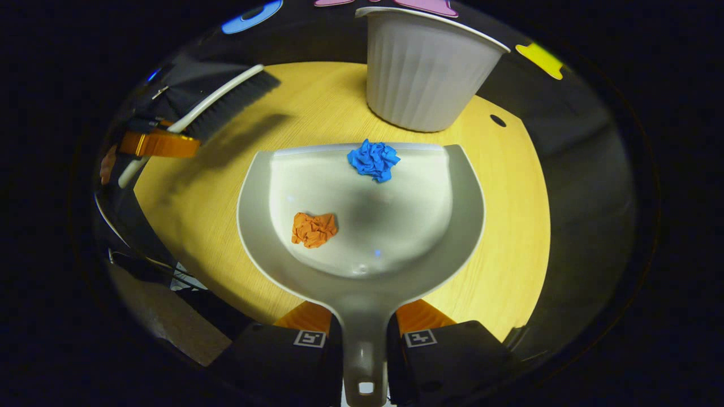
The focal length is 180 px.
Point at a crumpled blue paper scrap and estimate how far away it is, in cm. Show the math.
Location: (373, 160)
Edges: (353, 149), (391, 168)
Apparent size = √((391 − 353)² + (168 − 149)²) = 42 px
True size ≈ 4.3 cm
Depth = focal length × true size ÷ apparent size = 180 × 4.3 ÷ 42 = 18.4 cm
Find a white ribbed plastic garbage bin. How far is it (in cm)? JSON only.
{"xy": [421, 79], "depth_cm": 16.7}
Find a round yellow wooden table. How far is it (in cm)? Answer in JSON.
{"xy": [509, 193], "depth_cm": 24.8}
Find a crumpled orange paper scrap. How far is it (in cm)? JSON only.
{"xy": [314, 229], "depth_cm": 15.9}
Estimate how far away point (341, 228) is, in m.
0.16
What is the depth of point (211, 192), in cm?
22.7
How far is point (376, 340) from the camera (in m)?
0.07
